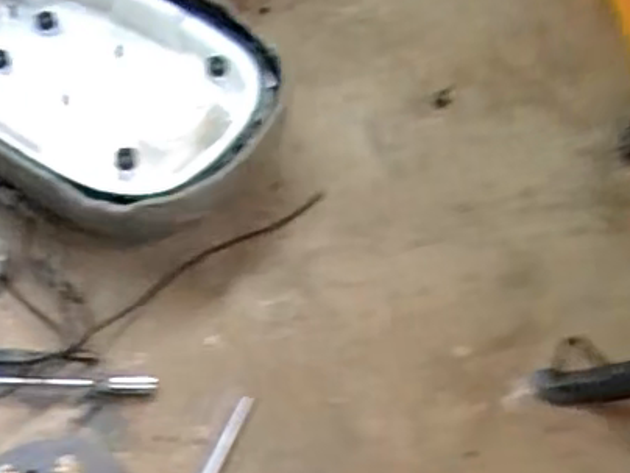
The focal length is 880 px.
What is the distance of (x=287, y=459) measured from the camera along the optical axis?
0.671 m

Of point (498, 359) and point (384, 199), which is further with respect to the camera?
point (384, 199)

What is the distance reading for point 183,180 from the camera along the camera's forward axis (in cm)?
73.5

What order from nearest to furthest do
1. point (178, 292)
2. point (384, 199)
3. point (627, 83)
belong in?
point (178, 292)
point (384, 199)
point (627, 83)

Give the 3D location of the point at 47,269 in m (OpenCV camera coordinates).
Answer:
(-0.229, 0.028, 0.731)

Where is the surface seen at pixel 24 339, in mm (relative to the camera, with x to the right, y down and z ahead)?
(-242, 86, 708)

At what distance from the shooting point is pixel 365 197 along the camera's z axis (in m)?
0.833

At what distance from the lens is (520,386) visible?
739mm

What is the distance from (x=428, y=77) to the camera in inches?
36.51

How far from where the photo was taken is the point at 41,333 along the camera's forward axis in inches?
28.10

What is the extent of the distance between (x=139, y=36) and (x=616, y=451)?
0.546 metres

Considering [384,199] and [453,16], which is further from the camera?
[453,16]

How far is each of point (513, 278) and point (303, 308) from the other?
0.619 feet

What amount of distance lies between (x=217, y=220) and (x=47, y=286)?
162 mm

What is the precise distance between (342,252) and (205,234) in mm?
123

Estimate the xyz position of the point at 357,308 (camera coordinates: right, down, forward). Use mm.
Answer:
(33, 60, 756)

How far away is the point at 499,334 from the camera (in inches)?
30.14

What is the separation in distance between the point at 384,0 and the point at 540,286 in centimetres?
37.5

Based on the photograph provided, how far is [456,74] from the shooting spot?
94.1 centimetres

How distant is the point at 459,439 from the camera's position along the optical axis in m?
0.697

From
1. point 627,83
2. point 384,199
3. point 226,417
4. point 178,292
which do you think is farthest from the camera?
point 627,83

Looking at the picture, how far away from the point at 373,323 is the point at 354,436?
10.3 cm
